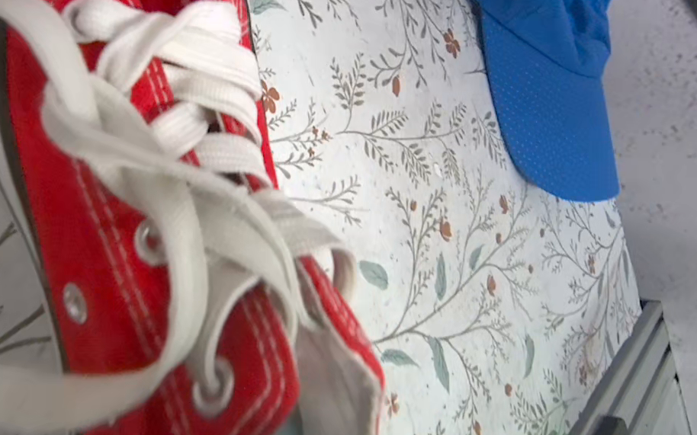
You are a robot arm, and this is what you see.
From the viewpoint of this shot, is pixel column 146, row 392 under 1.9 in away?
no

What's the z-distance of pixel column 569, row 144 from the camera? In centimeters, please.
41.9 cm

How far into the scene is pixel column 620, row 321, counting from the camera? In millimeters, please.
538 mm

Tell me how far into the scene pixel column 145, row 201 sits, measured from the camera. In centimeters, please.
8.8 cm

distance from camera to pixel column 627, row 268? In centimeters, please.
57.8 cm

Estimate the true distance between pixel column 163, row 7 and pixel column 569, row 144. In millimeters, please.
352 mm

